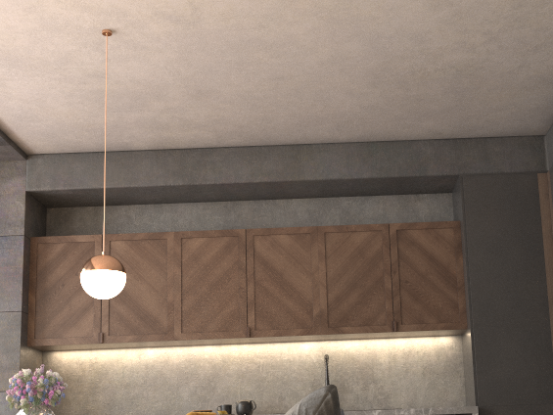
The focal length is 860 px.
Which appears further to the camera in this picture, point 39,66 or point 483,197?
point 483,197

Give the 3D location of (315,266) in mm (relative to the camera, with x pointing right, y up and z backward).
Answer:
(307, -463, -6743)

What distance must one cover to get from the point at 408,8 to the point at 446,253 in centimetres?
243

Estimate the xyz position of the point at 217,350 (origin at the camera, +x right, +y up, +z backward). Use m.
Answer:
(-0.47, -1.16, -6.97)

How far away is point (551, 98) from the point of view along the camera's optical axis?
606 cm

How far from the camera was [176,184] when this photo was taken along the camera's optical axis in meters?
6.87

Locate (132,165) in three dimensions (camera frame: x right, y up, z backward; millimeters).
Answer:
(-1122, 319, -6938)

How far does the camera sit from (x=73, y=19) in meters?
4.95

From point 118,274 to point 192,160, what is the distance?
2.41 meters

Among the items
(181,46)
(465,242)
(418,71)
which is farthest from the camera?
(465,242)

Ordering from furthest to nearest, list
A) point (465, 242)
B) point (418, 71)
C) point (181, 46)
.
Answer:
point (465, 242) > point (418, 71) > point (181, 46)

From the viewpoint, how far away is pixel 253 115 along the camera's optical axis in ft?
20.7

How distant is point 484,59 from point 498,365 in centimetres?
228

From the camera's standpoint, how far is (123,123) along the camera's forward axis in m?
6.43

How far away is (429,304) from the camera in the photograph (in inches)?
260

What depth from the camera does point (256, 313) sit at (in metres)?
6.68

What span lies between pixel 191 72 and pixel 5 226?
2.24 m

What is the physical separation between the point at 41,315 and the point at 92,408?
0.85 m

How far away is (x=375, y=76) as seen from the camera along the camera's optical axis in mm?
5698

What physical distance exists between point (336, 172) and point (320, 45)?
1.69 meters

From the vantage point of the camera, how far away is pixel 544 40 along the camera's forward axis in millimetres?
5223

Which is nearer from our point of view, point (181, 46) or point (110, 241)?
point (181, 46)

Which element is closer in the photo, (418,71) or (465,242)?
(418,71)
